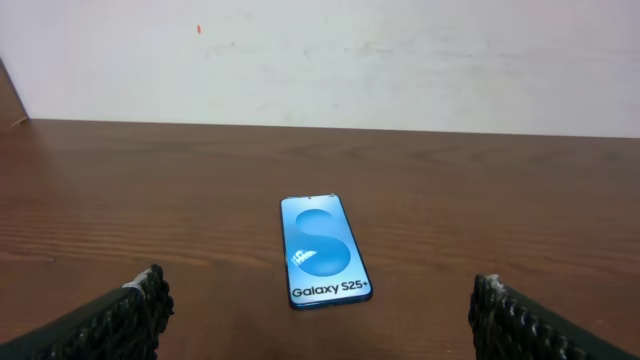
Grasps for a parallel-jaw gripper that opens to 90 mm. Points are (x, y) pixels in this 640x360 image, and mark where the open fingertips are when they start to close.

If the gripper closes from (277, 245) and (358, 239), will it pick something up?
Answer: Yes

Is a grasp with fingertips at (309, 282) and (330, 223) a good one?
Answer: No

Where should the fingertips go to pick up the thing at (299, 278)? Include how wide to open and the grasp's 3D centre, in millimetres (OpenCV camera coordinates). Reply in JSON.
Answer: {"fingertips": [[276, 248], [360, 241]], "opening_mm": 90, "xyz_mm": [-4, 68, 344]}

